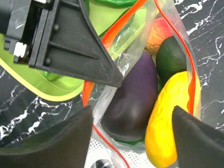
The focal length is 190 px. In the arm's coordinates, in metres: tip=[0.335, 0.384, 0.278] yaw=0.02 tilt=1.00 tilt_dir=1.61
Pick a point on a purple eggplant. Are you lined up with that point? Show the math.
Purple eggplant: at (132, 95)
Spot straight below the gripper: (128, 107)
Error right in the picture ~ 0.004 m
Error up in the picture ~ 0.013 m
Picture right, in the arm's axes = (cos(yaw), sin(yaw)) = (cos(0.02), sin(0.02)) = (1.000, 0.020)
Picture up, in the arm's axes = (-sin(yaw), cos(yaw)) = (-0.020, 1.000)
Move = error right * picture right + error up * picture up = 0.004 * (1.000, 0.020) + 0.013 * (-0.020, 1.000) = (0.004, 0.013) m
New position = tip + move = (0.335, 0.384) + (0.004, 0.013) = (0.339, 0.397) m
Length of the move = sqrt(0.004**2 + 0.013**2) = 0.014 m
Lined up (within 0.02 m)? 0.014 < 0.02, so yes
